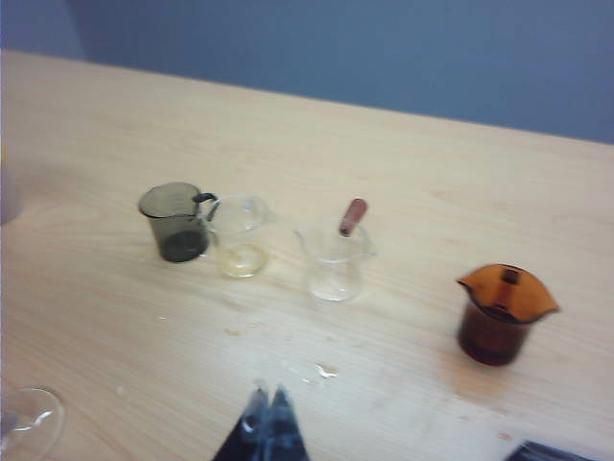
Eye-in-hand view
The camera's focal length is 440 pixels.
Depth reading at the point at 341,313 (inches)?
about 15.5 inches
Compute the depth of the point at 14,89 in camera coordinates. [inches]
about 31.5 inches
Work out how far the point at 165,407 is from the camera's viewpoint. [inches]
about 13.0 inches
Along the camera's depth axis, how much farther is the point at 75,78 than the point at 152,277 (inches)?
about 15.5 inches
